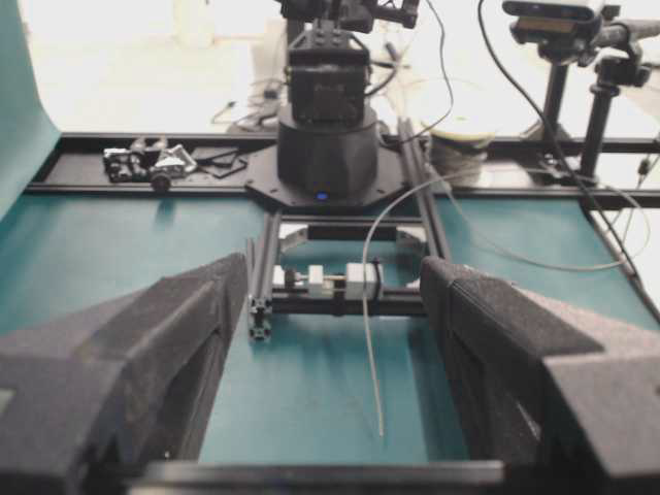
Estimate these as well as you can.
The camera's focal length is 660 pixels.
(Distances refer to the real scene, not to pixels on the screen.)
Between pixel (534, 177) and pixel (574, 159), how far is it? 9.3 centimetres
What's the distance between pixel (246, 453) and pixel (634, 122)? 87.0 centimetres
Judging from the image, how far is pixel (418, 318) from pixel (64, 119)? 71.1 centimetres
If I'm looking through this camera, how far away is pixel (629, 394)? 8.9 centimetres
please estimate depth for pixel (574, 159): 89.8 centimetres
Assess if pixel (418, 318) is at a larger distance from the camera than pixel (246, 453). Yes
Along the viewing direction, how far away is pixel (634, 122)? 103.8 centimetres
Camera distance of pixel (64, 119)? 103.3 centimetres
